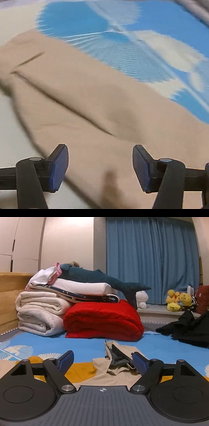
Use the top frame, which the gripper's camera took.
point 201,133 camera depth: 23.8 centimeters
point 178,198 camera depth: 7.0 centimeters
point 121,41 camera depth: 34.1 centimeters
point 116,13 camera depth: 40.4 centimeters
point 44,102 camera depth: 21.1 centimeters
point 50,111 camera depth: 20.7 centimeters
